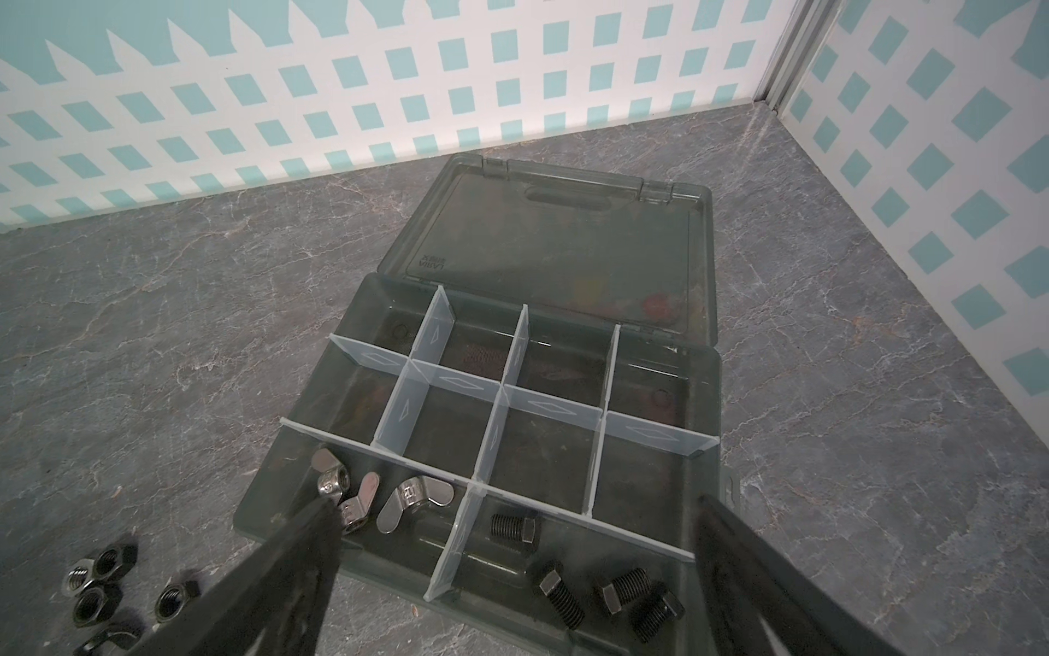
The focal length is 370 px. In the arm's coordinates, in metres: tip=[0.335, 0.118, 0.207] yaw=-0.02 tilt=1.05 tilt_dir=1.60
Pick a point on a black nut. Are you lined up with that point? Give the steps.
Black nut: pixel (118, 556)
Going straight down, the gripper lands at: (541, 558)
Offset right in the image ~ -0.310 m
Offset up in the image ~ -0.002 m
Image right, in the arm's axes = (cos(yaw), sin(yaw)) = (cos(-0.02), sin(-0.02)) = (1.000, -0.020)
Image up, in the arm's axes = (-sin(yaw), cos(yaw)) = (0.020, 1.000)
Move = offset right * image right + offset up * image up = -0.310 * (1.000, -0.020) + (-0.002) * (0.020, 1.000) = (-0.310, 0.004) m
New position = tip + move = (0.335, 0.118) + (-0.310, 0.004) = (0.025, 0.122) m
Length of the move = sqrt((-0.310)**2 + 0.004**2) = 0.310 m
Lined up (within 0.02 m)? 0.310 >= 0.02, so no
